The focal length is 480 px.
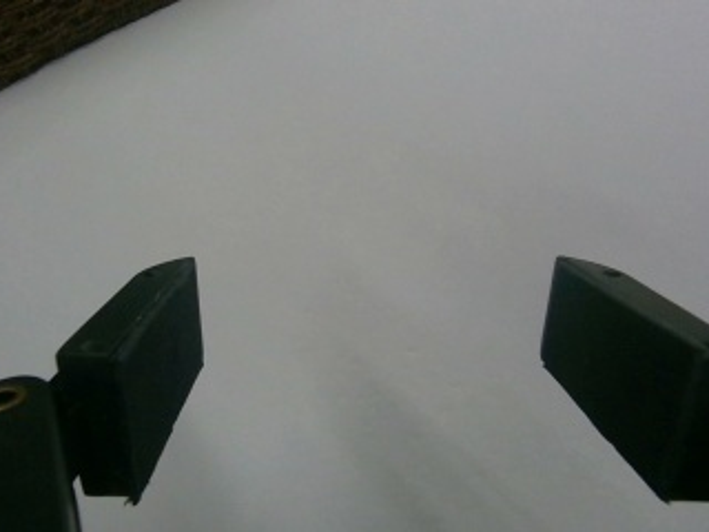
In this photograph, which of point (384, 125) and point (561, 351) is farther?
point (384, 125)

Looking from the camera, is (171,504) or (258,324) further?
(258,324)

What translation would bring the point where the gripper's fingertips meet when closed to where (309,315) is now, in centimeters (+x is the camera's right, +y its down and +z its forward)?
(-2.1, 1.4, 8.1)

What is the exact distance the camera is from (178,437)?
6.77 inches

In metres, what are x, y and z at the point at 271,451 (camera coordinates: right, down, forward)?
(-0.029, 0.065, 0.166)

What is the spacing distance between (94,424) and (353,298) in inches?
5.30

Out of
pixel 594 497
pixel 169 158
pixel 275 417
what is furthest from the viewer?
pixel 169 158

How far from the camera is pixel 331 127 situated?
0.25 meters

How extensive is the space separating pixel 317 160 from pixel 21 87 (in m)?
0.22

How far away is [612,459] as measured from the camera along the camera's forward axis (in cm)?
15.5

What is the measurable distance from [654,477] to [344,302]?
13.0 cm

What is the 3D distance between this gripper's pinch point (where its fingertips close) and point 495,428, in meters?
0.08

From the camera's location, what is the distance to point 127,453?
6.8 centimetres

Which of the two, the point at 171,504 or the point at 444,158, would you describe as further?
the point at 444,158

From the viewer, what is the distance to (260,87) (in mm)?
277

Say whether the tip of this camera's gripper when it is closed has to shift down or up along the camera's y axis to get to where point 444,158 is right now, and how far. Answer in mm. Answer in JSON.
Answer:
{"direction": "up", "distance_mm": 58}

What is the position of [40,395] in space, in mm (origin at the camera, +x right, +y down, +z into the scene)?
(-43, 18, 63)

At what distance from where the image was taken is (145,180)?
246 millimetres

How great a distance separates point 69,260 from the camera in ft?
0.73

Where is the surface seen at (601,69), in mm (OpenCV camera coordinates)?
(127, -101, 253)

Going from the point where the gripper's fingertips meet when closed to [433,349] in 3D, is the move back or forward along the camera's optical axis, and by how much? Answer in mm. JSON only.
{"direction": "forward", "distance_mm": 68}

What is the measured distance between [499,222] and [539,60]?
4.45 inches

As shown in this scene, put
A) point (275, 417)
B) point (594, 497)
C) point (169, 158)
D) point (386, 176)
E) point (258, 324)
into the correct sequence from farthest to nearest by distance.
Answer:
1. point (169, 158)
2. point (386, 176)
3. point (258, 324)
4. point (275, 417)
5. point (594, 497)

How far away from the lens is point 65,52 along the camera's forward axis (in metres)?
0.32

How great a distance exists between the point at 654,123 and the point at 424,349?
157 mm

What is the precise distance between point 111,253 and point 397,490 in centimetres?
16.4

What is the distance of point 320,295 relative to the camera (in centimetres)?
19.8
